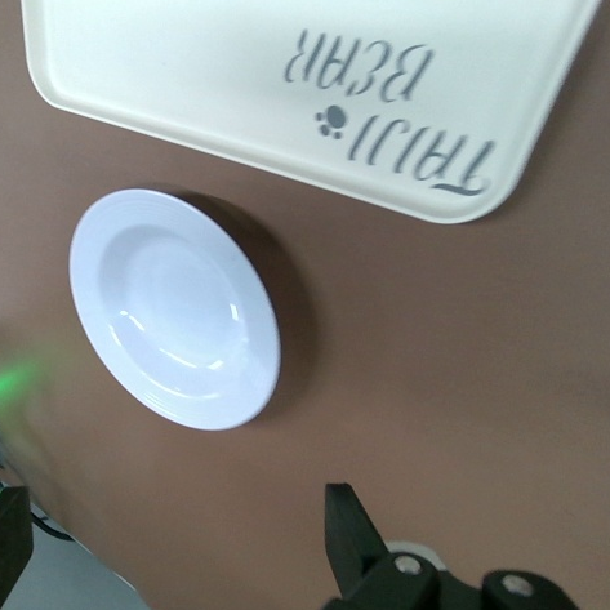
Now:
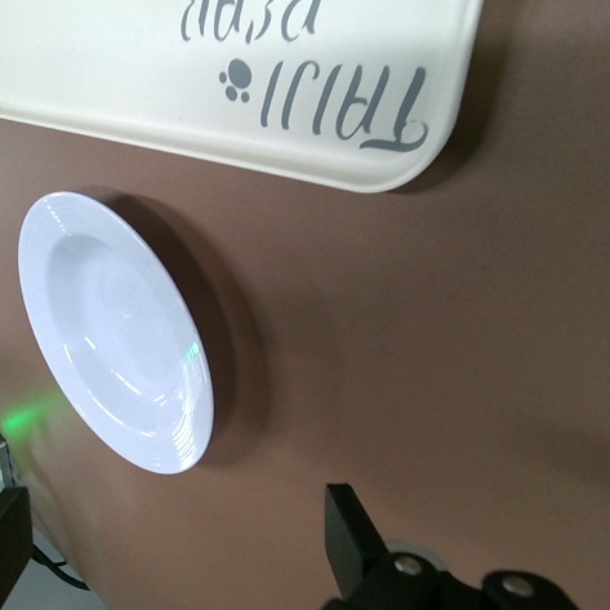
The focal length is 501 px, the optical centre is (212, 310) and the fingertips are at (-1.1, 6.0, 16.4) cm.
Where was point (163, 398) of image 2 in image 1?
[210, 367]
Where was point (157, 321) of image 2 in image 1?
[220, 303]
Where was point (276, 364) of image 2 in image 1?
[329, 342]
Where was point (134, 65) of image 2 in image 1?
[229, 90]
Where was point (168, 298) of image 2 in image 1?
[248, 288]
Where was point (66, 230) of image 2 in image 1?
[138, 221]
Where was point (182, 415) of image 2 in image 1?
[234, 382]
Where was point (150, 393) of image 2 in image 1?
[196, 362]
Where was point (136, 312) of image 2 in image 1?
[193, 294]
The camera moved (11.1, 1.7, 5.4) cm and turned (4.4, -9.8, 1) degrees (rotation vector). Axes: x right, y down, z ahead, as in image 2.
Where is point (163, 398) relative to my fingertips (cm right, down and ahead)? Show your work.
Match in image 1: (210, 367)
Lens distortion: small
With the camera's turn undone = (210, 367) rotated by (-4.4, 9.8, -1) degrees = (298, 407)
Disparity in x = 298 - 163 = 135 px
Pixels from centre = 298 - 212 = 86 px
Depth = (focal length * move right - pixels from centre * move ahead) / disparity = (501 * 11.1 - 86 * 5.4) / 135 = (5561.1 - 464.4) / 135 = 5096.7 / 135 = 37.8 cm
Right of the camera = (x - centre x) * depth / focal length = (163 - 212) * 37.8 / 501 = -3.7 cm
Down from the camera = (y - centre y) * depth / focal length = (398 - 310) * 37.8 / 501 = 6.6 cm
Offset = (right, down, depth) - fingertips = (-3.7, 6.6, 37.8) - (-1.1, 6.0, 16.4) = (-2.6, 0.6, 21.4) cm
Is that point where the fingertips would close? no
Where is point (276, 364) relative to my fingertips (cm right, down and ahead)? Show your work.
Match in image 1: (329, 342)
Lens distortion: small
With the camera's turn undone = (329, 342) rotated by (-4.4, 9.8, -1) degrees = (426, 381)
Disparity in x = 426 - 276 = 150 px
Pixels from centre = 426 - 212 = 214 px
Depth = (focal length * move right - pixels from centre * move ahead) / disparity = (501 * 11.1 - 214 * 5.4) / 150 = (5561.1 - 1155.6) / 150 = 4405.5 / 150 = 29.4 cm
Right of the camera = (x - centre x) * depth / focal length = (276 - 212) * 29.4 / 501 = 3.8 cm
Down from the camera = (y - centre y) * depth / focal length = (364 - 310) * 29.4 / 501 = 3.2 cm
Offset = (right, down, depth) - fingertips = (3.8, 3.2, 29.4) - (-1.1, 6.0, 16.4) = (4.9, -2.8, 13.0) cm
Is that point where the fingertips would close? no
